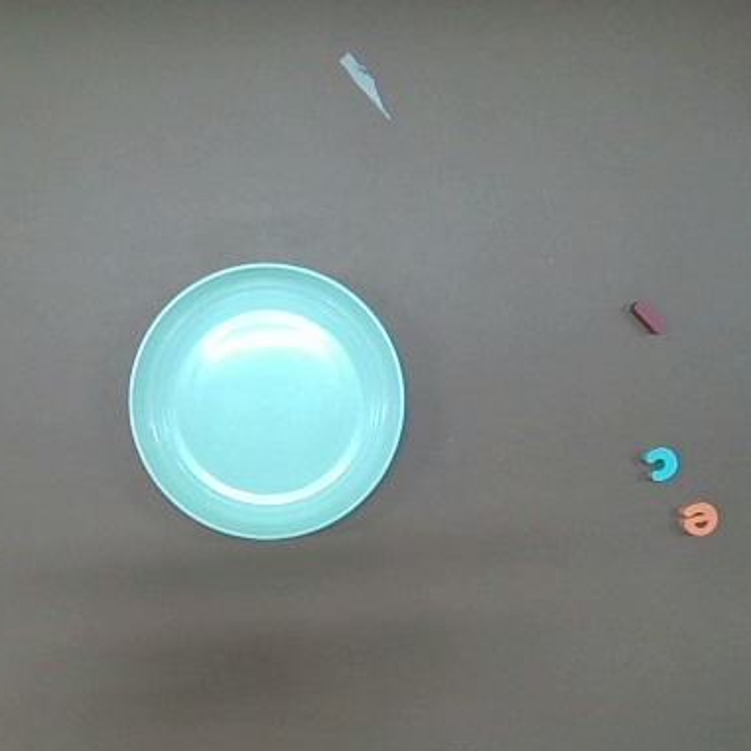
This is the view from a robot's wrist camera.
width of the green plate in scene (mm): 195
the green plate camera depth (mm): 563
